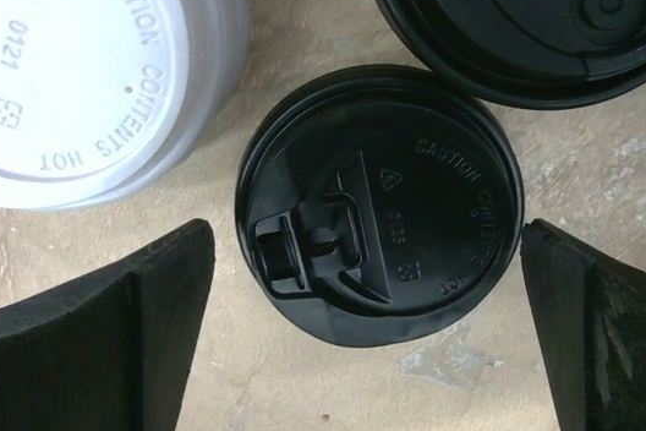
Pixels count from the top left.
Which direction, right or left from the camera's perspective, does the black lid seen at (379, 180) travel if someone pushes it directly toward the white lid seen at (33, 94)?
=> Left
If x were measured leftward from the right edge, which of the white lid seen at (33, 94) and the image centre would have the higher x, the object or the centre?
=> The object
